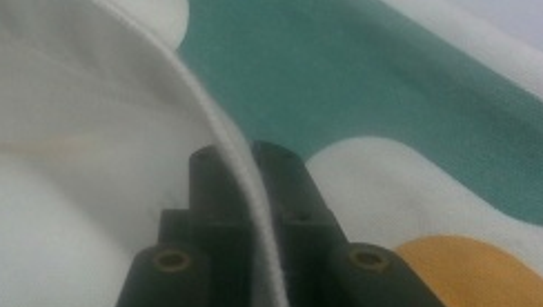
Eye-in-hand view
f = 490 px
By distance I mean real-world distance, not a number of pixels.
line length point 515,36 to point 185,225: 185mm
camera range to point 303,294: 77mm
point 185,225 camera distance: 82mm
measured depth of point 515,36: 216mm
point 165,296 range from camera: 62mm
